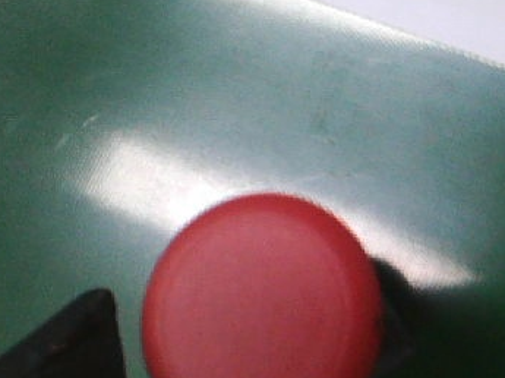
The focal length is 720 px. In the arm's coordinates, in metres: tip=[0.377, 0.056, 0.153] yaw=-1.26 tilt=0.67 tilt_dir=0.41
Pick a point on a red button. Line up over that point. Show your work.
Red button: at (264, 311)
Spot straight below the gripper: (371, 338)
Error right in the picture ≈ -0.015 m
Error up in the picture ≈ 0.004 m
Picture right, in the arm's axes = (cos(yaw), sin(yaw)) = (cos(-1.26), sin(-1.26)) = (0.306, -0.952)
Picture up, in the arm's axes = (-sin(yaw), cos(yaw)) = (0.952, 0.306)
Move = error right * picture right + error up * picture up = -0.015 * (0.306, -0.952) + 0.004 * (0.952, 0.306) = (-0.001, 0.016) m
Target = tip + move = (0.377, 0.056) + (-0.001, 0.016) = (0.376, 0.072) m
Distance to move = sqrt((-0.001)^2 + 0.016^2) = 0.016 m
Lined up to begin with (within 0.02 m)? 0.016 < 0.02, so yes
